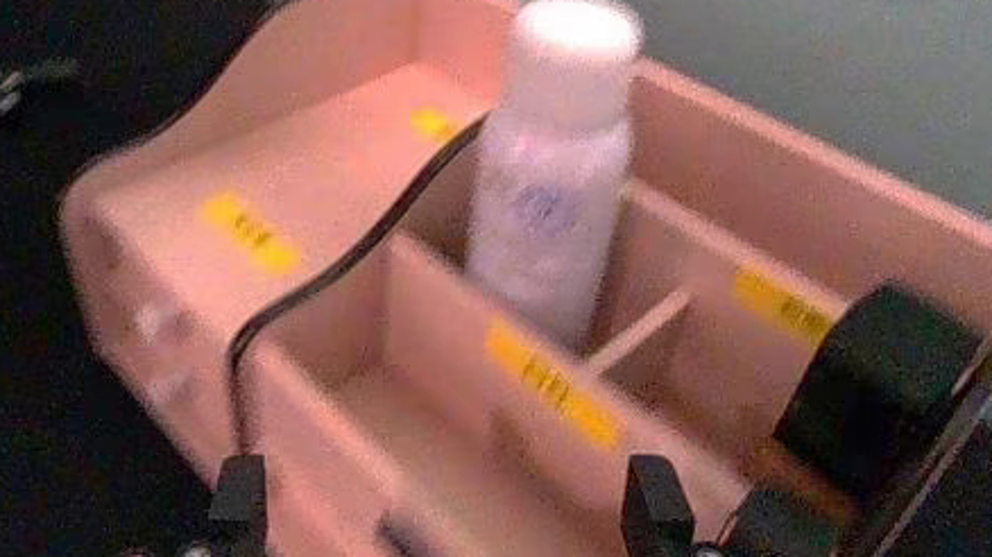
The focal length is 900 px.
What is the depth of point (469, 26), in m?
0.396
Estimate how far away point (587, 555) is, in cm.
27.5
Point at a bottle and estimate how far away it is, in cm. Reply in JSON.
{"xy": [558, 132], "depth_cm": 24.4}
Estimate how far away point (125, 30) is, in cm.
63.1
